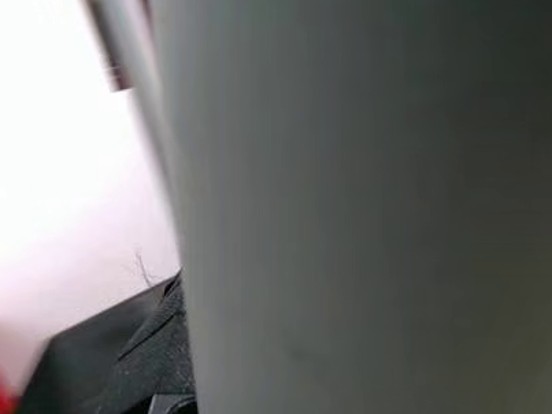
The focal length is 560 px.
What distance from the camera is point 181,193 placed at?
56 millimetres

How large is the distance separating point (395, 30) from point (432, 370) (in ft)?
0.10

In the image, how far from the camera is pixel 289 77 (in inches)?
1.65

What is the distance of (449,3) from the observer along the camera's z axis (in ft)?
0.12

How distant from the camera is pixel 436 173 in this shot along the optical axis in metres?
0.04

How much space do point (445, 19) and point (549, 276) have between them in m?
0.02

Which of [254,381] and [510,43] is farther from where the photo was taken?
[254,381]

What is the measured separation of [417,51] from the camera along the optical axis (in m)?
0.04

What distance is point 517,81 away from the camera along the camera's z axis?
0.04 metres

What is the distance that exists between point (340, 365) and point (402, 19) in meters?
0.03

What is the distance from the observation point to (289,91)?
0.139 ft

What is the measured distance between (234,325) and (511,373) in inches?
1.05

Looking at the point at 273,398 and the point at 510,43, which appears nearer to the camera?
the point at 510,43

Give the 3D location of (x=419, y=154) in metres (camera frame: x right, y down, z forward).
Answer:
(0.011, -0.004, 0.042)

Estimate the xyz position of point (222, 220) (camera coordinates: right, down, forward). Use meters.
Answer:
(-0.005, 0.001, 0.052)

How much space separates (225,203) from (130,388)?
3.1cm

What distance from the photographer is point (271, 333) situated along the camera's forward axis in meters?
0.05

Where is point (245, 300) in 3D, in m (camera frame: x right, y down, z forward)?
(-0.003, 0.009, 0.054)

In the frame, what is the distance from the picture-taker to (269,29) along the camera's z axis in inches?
1.62
